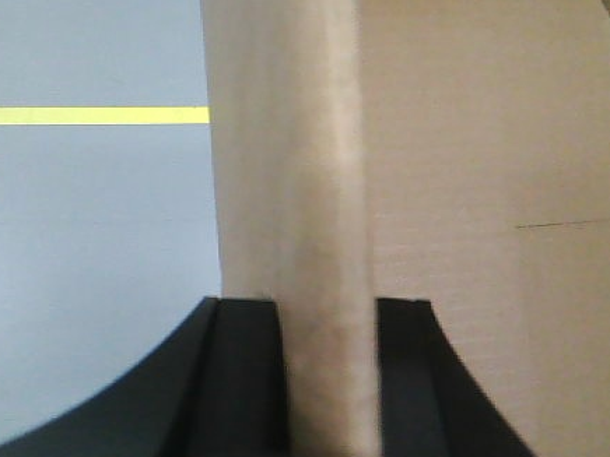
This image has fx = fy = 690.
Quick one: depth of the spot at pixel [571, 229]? 343 millimeters from the camera.
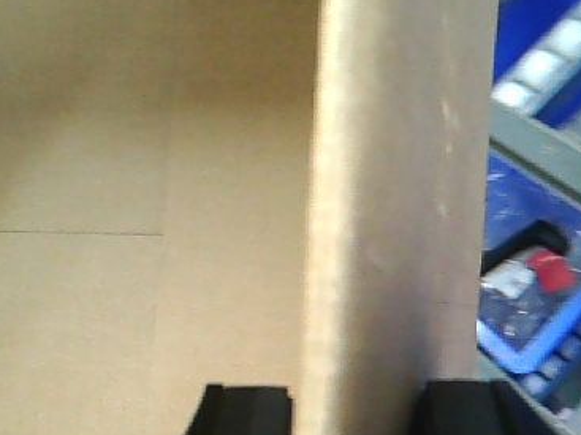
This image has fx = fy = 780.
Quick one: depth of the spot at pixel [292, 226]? 334 millimeters from the camera.
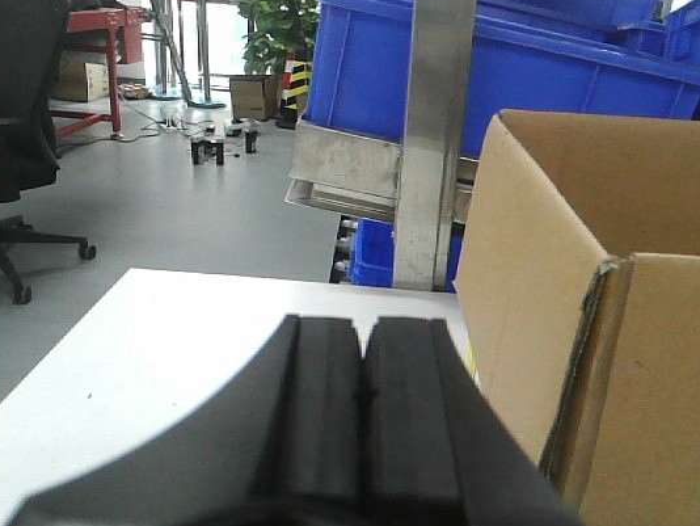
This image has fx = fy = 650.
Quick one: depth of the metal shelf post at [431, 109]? 679 millimeters from the camera.
